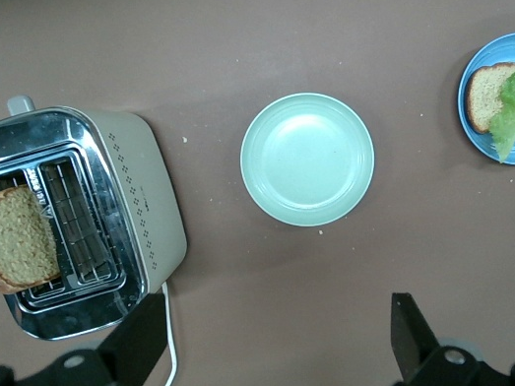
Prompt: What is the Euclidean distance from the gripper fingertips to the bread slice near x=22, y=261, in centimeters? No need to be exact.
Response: 36

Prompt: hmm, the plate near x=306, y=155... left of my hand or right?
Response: right

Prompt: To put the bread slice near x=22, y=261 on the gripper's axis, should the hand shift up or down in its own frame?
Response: down

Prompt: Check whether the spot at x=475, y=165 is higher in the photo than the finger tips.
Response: yes

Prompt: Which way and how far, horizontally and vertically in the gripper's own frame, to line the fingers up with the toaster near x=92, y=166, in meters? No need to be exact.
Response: 0.22 left / 0.03 up

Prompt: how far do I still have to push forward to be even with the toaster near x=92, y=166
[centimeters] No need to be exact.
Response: 24

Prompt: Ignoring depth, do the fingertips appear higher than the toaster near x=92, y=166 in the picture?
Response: no

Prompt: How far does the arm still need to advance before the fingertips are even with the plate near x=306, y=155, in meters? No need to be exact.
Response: 0.42

